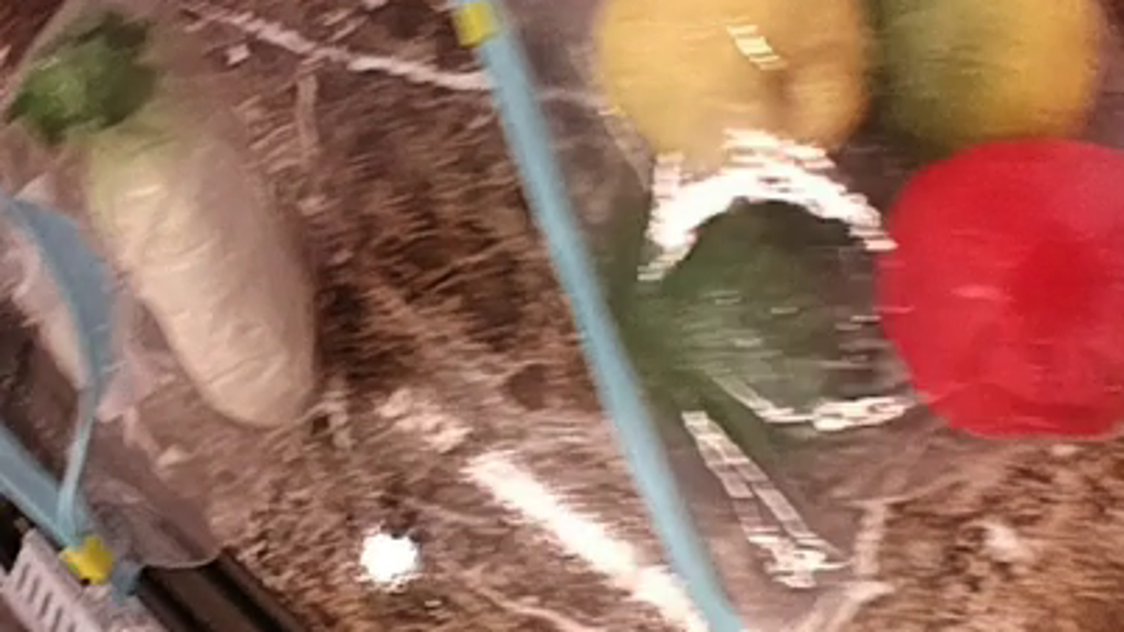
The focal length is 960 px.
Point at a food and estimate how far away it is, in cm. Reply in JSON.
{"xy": [728, 32], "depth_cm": 21.6}
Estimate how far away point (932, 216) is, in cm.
20.1
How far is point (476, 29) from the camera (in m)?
0.308
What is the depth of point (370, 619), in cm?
32.7
